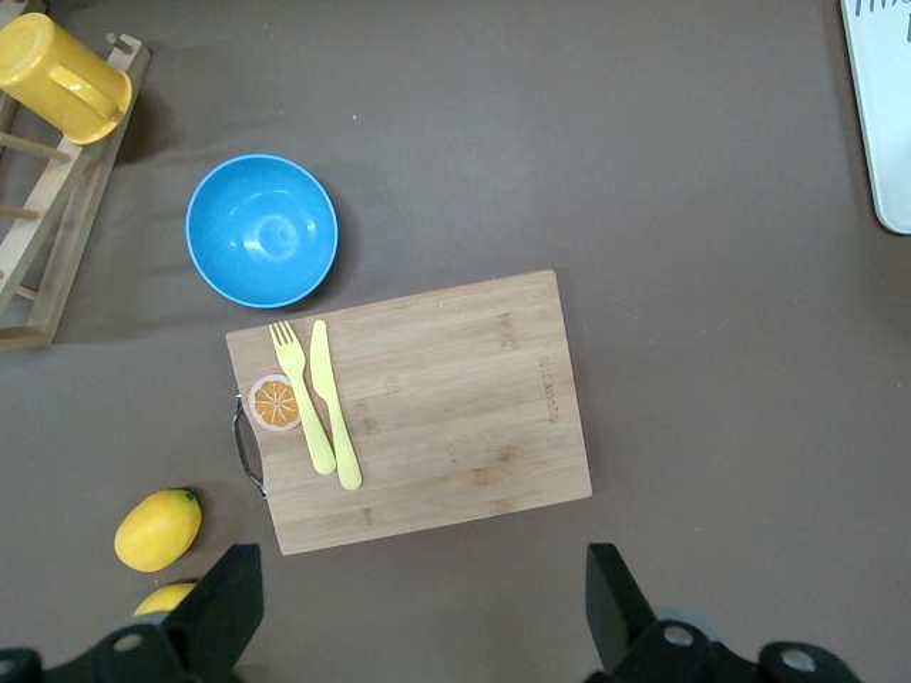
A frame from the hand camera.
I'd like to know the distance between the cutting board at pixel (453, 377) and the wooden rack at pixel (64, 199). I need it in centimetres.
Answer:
38.6 cm
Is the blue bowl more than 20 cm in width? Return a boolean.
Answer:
false
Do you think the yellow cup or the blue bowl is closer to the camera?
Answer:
The yellow cup is nearer.
